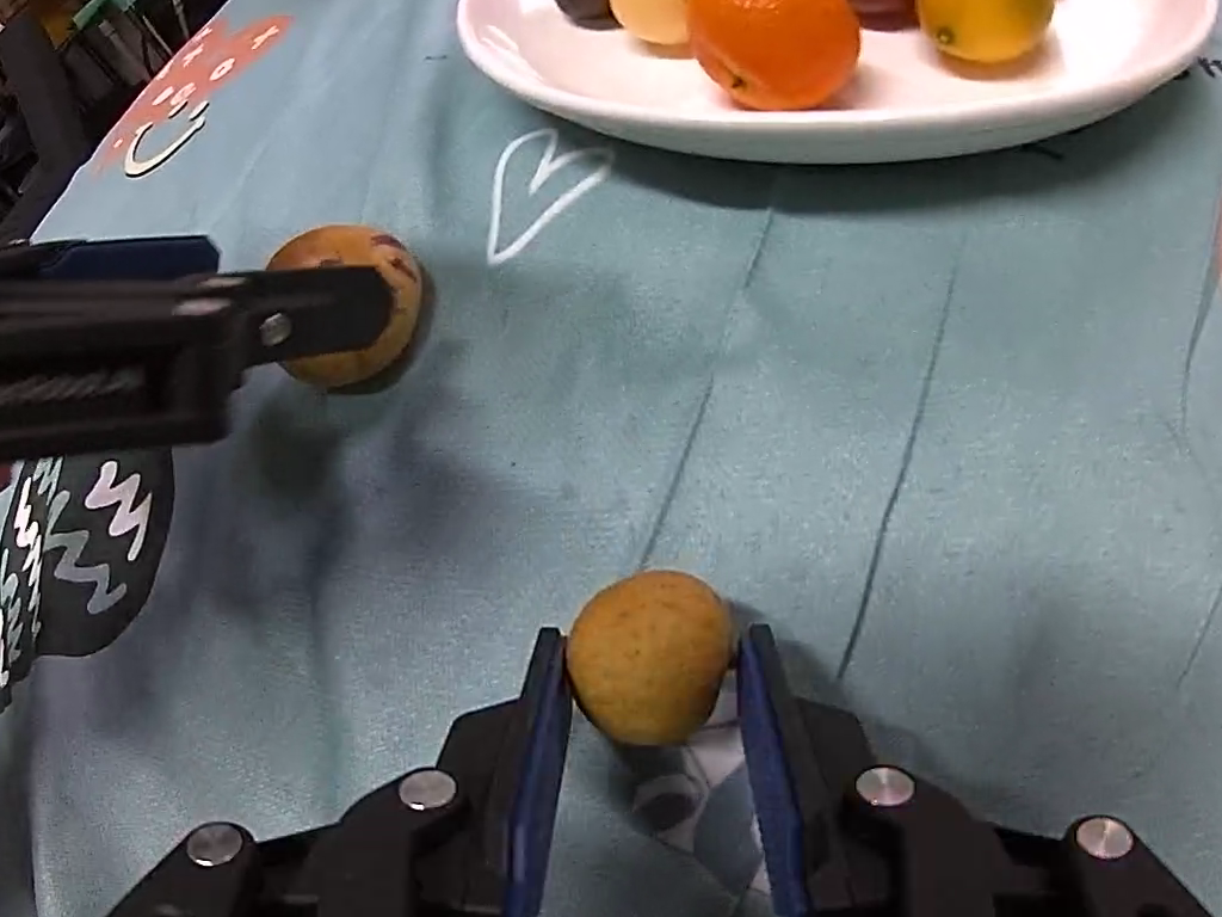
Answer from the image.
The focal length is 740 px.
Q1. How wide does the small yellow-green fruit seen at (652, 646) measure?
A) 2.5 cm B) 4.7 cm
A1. A)

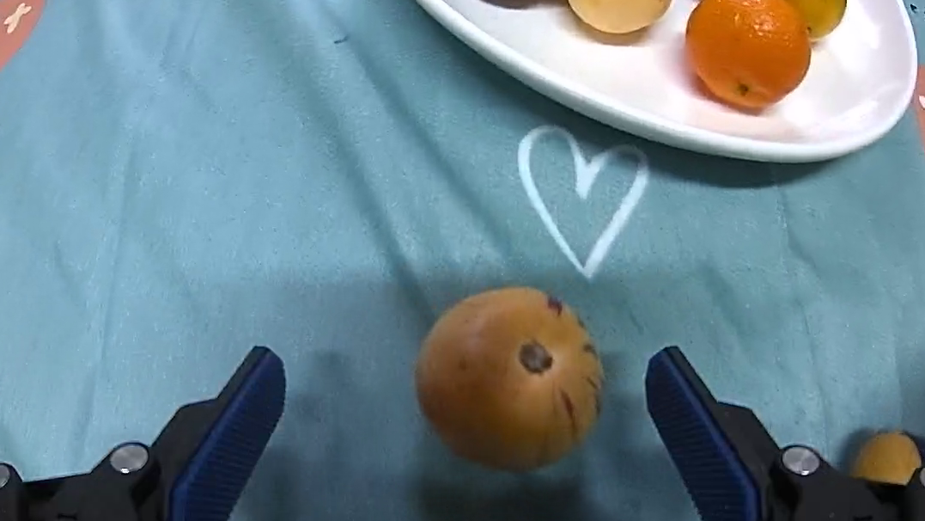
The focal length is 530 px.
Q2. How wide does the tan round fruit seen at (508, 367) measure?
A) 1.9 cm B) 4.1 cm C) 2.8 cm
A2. B)

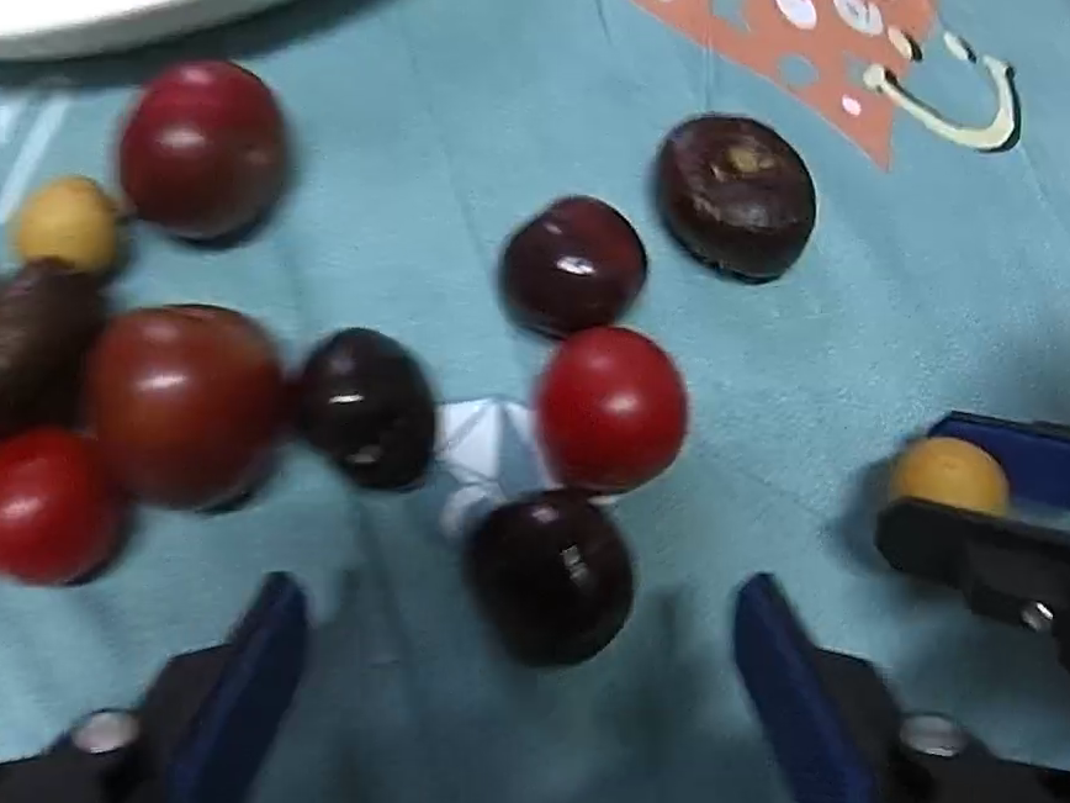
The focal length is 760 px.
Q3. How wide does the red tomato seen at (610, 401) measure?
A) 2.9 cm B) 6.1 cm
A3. A)

